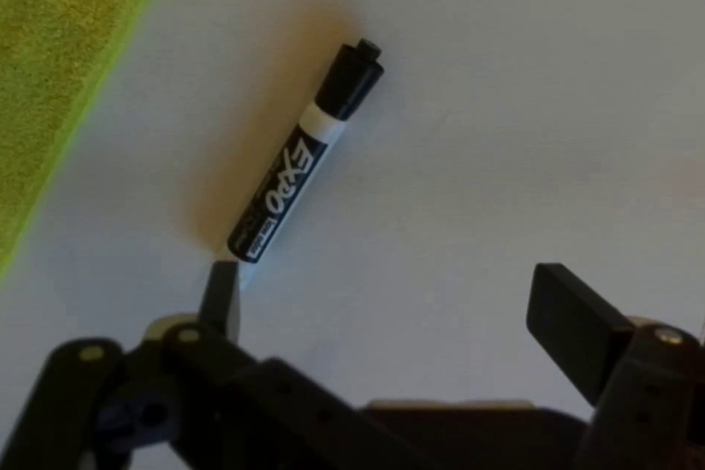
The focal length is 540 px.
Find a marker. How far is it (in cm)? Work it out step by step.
Location: (354, 73)
Edge pixels: (281, 148), (315, 170)
Apparent size = sqrt((315 - 281)^2 + (170 - 148)^2) = 40 px
Actual size ≈ 1.6 cm
Depth = focal length * actual size / apparent size = 540 * 1.6 / 40 = 21.6 cm
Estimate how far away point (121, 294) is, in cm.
28.1
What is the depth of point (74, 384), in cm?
9.8
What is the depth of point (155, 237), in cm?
26.2
